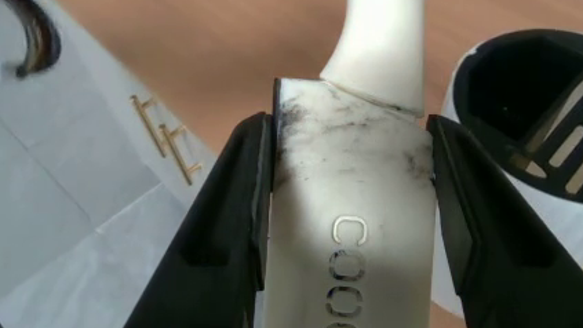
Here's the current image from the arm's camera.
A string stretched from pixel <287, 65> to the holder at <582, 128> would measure forty-two centimetres.
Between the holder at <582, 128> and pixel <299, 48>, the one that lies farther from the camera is pixel <299, 48>.
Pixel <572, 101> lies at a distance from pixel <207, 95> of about forty-four centimetres.
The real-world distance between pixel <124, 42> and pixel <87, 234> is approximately eighty-three centimetres.
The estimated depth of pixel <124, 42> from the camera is seventy centimetres.
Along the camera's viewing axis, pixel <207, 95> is sixty centimetres out.
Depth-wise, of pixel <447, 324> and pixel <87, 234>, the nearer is pixel <447, 324>.
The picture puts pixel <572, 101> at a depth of twenty-eight centimetres.
